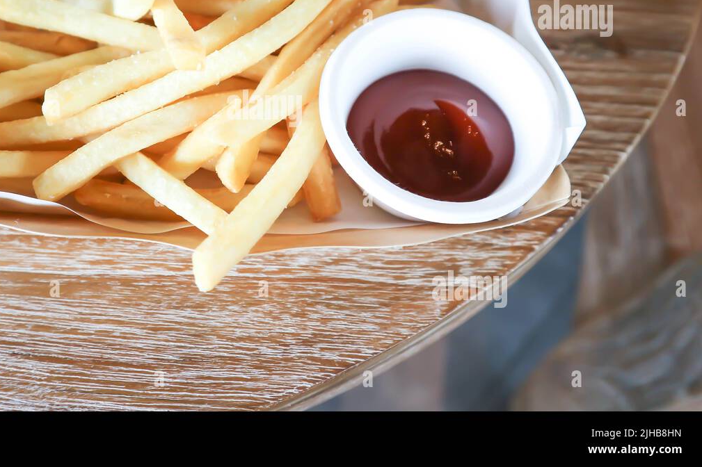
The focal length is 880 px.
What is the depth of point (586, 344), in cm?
35.8
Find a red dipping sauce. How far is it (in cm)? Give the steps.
Pixel: (433, 134)
Edge pixels: (353, 105), (511, 165)
Span in the image = √((511 - 353)² + (165 - 105)²) = 169 px
Actual span ≈ 4.7 cm
Distance = focal length · actual span / span in the image = 880 · 4.7 / 169 = 24.5 cm
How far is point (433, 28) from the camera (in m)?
0.247
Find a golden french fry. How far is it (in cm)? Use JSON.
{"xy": [168, 82], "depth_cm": 22.4}
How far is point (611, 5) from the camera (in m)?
0.286
